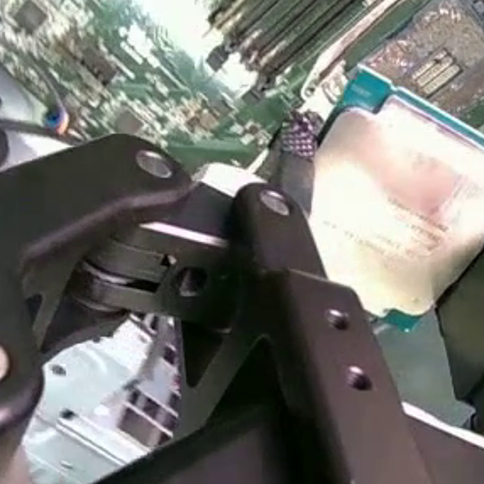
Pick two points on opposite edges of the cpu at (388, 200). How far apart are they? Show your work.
Real size ≈ 4.2 cm
Opposite edges: (314, 155), (476, 253)
Size in pixels = √((476 - 314)² + (253 - 155)²) = 189 px
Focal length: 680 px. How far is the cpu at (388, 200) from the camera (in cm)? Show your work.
Depth = focal length × real size / size in pixels = 680 × 4.2 / 189 = 15.1 cm
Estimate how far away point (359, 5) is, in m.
0.272
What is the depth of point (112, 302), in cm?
10.1
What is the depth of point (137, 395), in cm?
33.9
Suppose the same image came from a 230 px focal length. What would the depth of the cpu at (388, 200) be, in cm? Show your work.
Depth = focal length × real size / size in pixels = 230 × 4.2 / 189 = 5.1 cm
